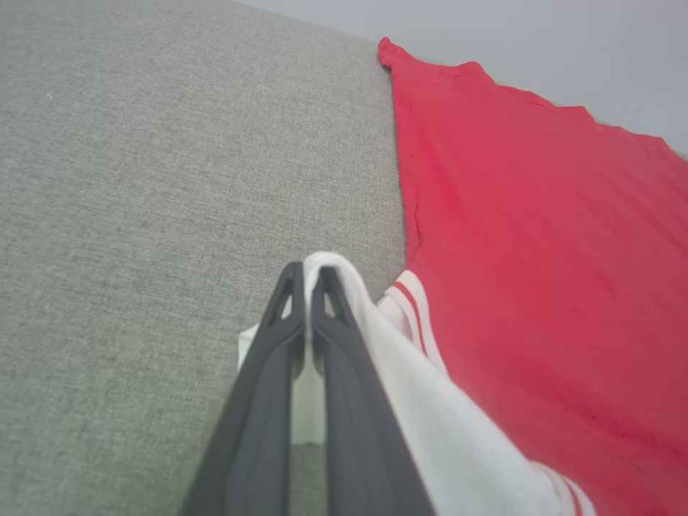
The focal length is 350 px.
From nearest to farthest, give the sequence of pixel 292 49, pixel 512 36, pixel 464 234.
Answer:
pixel 464 234
pixel 292 49
pixel 512 36

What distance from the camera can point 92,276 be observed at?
0.443ft

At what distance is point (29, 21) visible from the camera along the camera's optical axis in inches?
8.64

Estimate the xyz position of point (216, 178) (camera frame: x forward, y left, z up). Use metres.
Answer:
(0.177, 0.067, 0.042)

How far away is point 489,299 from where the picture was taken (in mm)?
185

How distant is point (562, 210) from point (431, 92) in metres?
0.143

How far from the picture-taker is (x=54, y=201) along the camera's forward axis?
0.146m

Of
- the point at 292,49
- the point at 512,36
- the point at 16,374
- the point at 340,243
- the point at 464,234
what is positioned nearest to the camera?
the point at 16,374

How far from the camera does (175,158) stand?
0.581 feet

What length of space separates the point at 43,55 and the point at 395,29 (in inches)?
18.93

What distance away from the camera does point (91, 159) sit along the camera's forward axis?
0.535ft

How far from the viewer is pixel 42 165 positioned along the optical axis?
0.154m

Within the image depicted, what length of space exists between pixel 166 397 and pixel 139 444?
1.7cm

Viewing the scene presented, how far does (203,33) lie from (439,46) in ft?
1.356

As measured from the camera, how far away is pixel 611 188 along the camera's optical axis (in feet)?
0.963

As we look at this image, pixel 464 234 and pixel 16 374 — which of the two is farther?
pixel 464 234

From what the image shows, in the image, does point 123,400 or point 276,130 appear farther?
point 276,130

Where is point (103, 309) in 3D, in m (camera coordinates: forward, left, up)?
(0.131, 0.094, -0.020)

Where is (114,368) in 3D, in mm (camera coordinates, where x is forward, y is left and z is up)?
(123, 85, -41)

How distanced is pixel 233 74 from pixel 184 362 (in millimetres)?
200

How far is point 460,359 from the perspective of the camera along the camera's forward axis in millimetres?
159

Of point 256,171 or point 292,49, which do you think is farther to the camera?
point 292,49

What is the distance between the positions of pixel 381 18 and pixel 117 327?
0.573 metres
